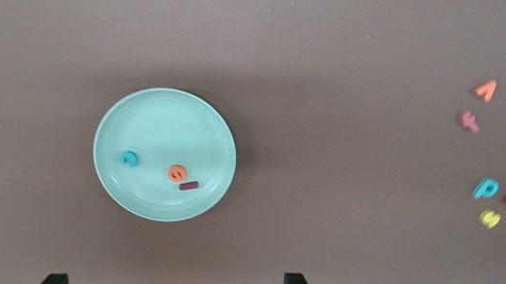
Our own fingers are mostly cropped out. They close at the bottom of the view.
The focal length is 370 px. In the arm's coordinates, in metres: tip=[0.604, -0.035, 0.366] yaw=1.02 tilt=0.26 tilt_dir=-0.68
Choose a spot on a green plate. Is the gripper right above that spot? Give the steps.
Green plate: at (163, 115)
Going straight down, the gripper lands at: (201, 98)
Offset right in the picture ≈ -0.054 m
Offset up in the picture ≈ -0.027 m
Picture right, in the arm's axes = (cos(yaw), sin(yaw)) = (cos(1.02), sin(1.02)) = (0.523, 0.852)
Picture up, in the arm's axes = (-sin(yaw), cos(yaw)) = (-0.852, 0.523)
Move = offset right × picture right + offset up × picture up = -0.054 × (0.523, 0.852) + (-0.027) × (-0.852, 0.523) = (-0.005, -0.060) m
Target = tip + move = (0.604, -0.035) + (-0.005, -0.060) = (0.599, -0.095) m
Distance to move = √((-0.005)² + (-0.060)²) = 0.060 m
Lined up (within 0.02 m)? 0.060 ≥ 0.02, so no
